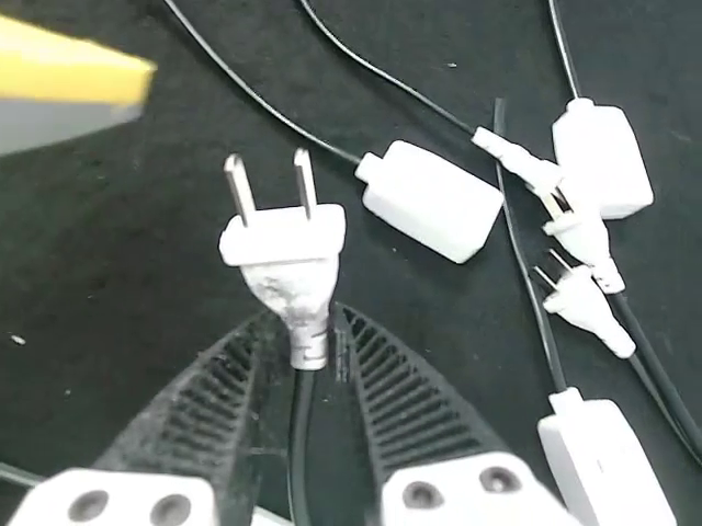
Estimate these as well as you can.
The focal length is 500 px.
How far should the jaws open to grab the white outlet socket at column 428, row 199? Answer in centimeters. 3.3
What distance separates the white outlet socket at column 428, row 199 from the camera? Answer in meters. 0.190
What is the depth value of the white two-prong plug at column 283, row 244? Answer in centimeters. 10.1
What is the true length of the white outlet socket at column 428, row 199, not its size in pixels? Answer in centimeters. 5.7
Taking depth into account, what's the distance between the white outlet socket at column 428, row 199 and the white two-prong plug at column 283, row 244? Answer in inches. 4.0
